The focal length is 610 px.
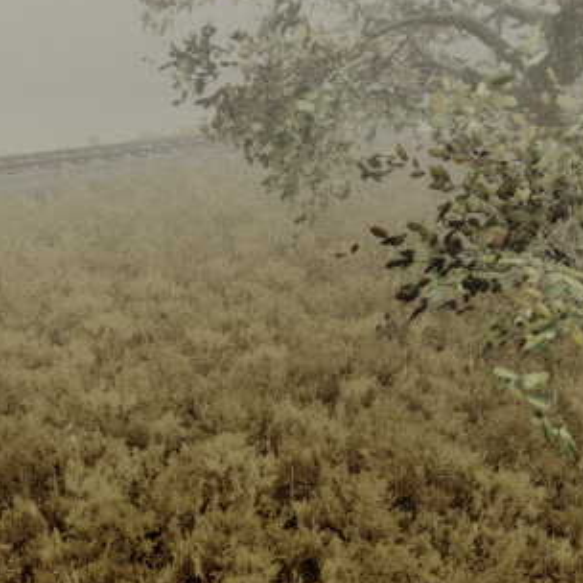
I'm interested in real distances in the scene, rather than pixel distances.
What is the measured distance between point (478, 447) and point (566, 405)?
4.78 ft

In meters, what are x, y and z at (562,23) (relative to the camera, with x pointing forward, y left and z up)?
(9.94, -3.87, 3.78)

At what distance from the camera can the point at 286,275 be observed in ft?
34.3

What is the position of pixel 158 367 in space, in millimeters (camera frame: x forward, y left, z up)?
(7126, 1602, -925)

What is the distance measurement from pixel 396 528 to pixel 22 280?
25.8ft

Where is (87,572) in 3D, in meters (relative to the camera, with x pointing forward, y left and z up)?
(4.27, 1.54, -2.12)

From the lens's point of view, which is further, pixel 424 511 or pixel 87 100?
pixel 87 100

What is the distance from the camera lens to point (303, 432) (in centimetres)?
614

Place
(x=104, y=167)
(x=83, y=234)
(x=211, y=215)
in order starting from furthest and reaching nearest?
(x=104, y=167)
(x=211, y=215)
(x=83, y=234)

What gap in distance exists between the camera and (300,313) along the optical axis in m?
8.87

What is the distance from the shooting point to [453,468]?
5653 mm

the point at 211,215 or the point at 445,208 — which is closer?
the point at 445,208

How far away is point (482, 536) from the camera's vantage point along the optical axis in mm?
5290

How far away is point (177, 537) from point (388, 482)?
2.10 m

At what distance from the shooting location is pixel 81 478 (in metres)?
5.27

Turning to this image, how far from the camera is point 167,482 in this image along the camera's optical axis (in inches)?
193

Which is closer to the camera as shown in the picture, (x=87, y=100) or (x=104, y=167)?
(x=104, y=167)

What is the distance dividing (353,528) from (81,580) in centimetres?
223

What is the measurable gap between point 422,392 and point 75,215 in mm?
9327

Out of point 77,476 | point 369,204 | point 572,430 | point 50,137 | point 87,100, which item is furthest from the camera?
point 87,100

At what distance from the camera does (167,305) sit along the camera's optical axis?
8984 millimetres

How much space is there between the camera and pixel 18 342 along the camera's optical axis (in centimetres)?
800
